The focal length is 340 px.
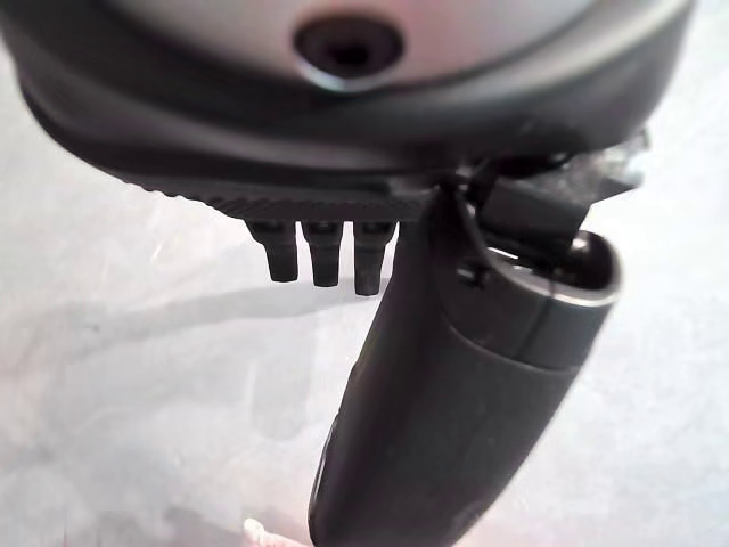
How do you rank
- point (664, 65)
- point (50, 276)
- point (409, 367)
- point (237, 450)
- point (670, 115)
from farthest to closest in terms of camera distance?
point (50, 276) → point (237, 450) → point (670, 115) → point (409, 367) → point (664, 65)

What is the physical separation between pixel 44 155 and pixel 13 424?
345 millimetres

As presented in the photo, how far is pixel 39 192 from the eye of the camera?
0.420m

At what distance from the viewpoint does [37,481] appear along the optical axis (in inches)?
15.85

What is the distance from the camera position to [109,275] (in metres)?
0.348

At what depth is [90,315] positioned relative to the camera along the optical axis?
14.21 inches

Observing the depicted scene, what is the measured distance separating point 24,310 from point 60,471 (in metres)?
0.202

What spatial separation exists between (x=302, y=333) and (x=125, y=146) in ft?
0.646

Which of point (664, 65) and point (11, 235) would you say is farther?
point (11, 235)

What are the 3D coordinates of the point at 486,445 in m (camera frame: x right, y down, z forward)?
(0.024, 0.032, 0.067)

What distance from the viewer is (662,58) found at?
0.131 feet

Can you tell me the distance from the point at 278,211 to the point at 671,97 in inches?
7.60

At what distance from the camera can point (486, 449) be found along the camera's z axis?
6.8 cm

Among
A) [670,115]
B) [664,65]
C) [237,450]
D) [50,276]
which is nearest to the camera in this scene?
[664,65]

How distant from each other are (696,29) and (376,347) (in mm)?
215

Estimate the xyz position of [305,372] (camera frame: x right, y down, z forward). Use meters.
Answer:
(-0.042, 0.062, 0.241)

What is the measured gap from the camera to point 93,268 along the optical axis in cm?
36.1

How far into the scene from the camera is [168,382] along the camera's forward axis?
304 mm

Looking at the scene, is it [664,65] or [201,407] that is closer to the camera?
[664,65]

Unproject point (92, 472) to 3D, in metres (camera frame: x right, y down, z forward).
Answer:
(-0.280, 0.194, 0.349)

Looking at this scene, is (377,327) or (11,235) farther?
(11,235)

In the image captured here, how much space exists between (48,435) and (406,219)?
1.734 feet

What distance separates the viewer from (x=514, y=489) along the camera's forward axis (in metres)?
0.181
